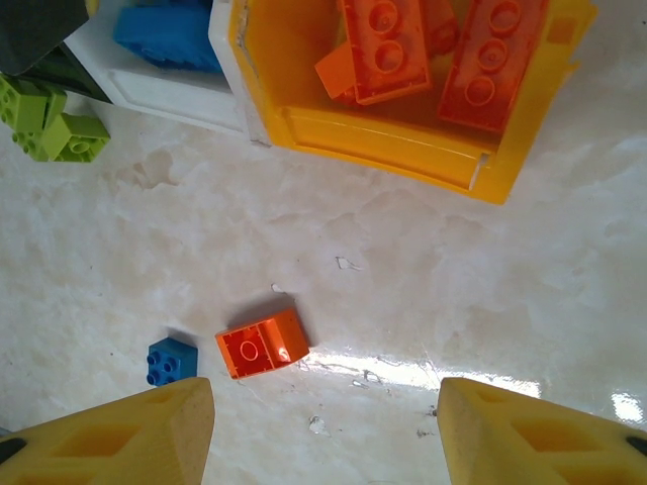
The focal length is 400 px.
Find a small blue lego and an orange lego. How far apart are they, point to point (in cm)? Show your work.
Small blue lego: pixel (170, 361), depth ≈ 28.8 cm
Orange lego: pixel (263, 344), depth ≈ 24.6 cm
Offset across the image ≈ 7.8 cm
Depth offset = 28.8 − 24.6 = 4.2 cm
Straight-line distance = √(offset across the image² + depth offset²) = √(7.8² + 4.2²) = 8.9 cm
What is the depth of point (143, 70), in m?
0.229
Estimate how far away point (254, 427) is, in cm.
29.1
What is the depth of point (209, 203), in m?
0.275
